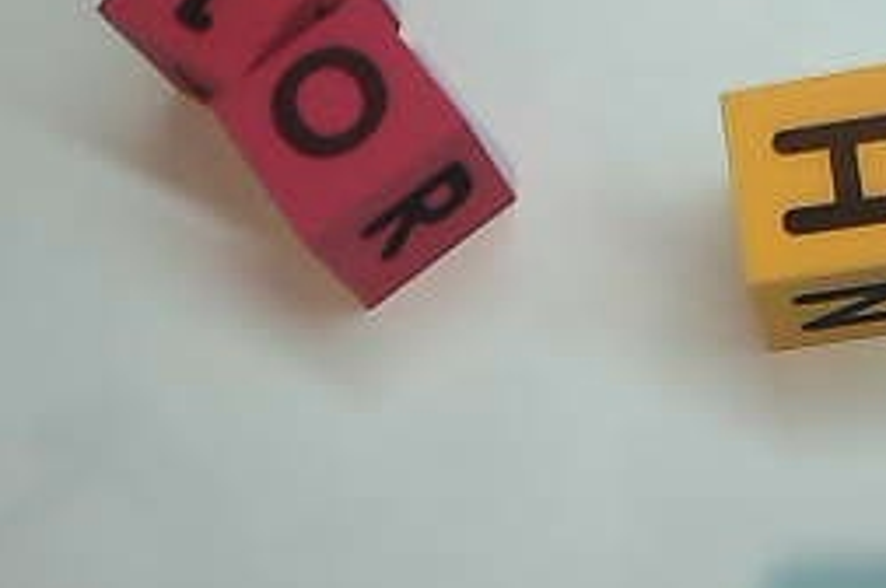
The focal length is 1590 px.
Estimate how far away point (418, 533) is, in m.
0.401
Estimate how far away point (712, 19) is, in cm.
44.0
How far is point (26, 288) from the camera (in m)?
0.454
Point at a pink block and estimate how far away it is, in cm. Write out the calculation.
Location: (358, 145)
Edges: (284, 44), (440, 255)
Size in pixels = sqrt((440 - 284)**2 + (255 - 44)**2) = 262 px
Real size ~ 6.9 cm
Distance from the camera = focal length * real size / size in pixels = 1590 * 6.9 / 262 = 41.9 cm
